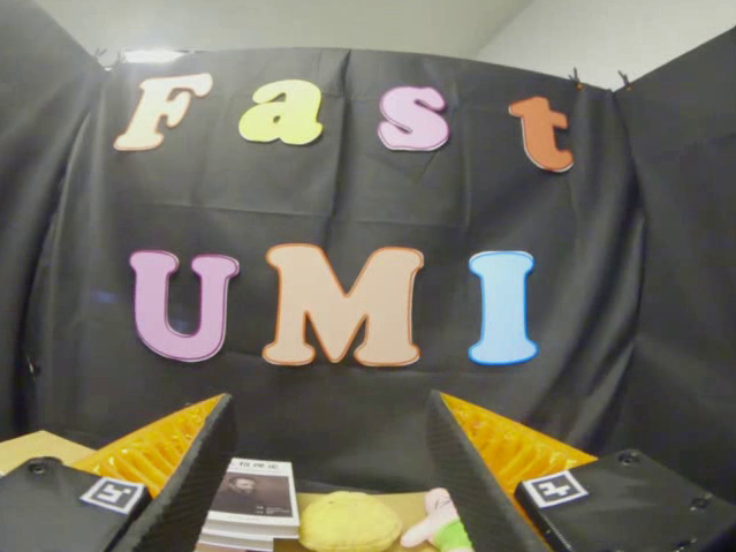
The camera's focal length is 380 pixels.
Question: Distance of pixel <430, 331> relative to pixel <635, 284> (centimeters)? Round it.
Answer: 61 cm

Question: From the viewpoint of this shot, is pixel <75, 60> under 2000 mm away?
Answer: yes

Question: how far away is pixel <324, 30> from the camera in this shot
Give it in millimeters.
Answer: 2279 mm

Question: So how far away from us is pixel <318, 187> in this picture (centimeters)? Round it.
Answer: 92 cm

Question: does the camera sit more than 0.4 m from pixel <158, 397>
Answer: yes

